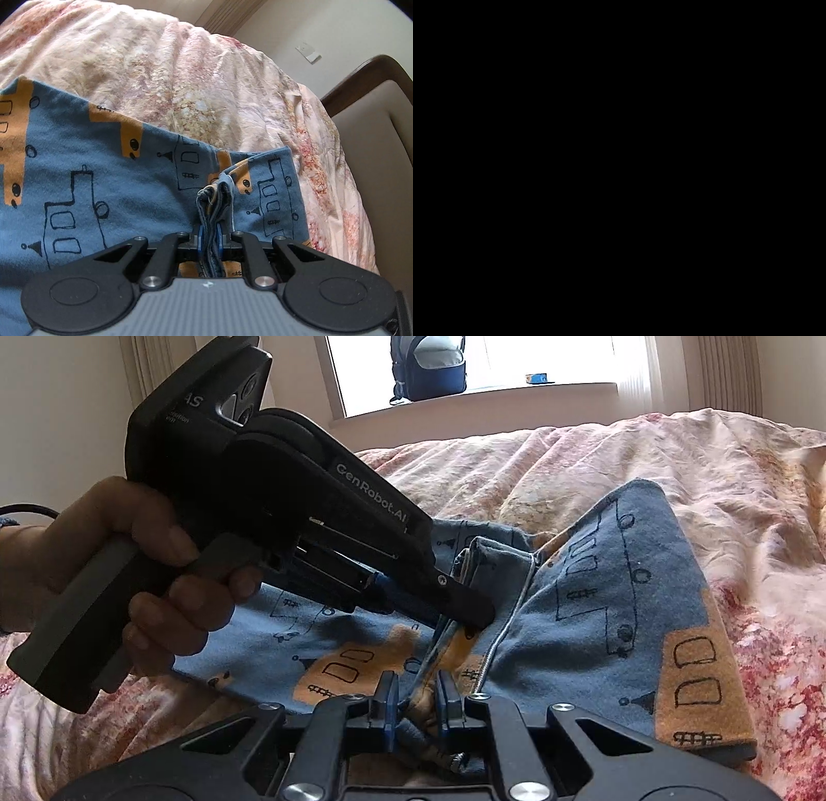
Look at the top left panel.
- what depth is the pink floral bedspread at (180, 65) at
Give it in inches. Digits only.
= 8.2
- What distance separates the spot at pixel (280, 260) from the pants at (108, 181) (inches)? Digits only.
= 4.3
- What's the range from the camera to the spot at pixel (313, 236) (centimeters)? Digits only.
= 23.2
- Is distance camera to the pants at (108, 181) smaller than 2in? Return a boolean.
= false
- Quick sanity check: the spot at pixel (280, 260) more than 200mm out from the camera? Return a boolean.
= false
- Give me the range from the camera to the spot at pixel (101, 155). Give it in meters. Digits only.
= 0.111
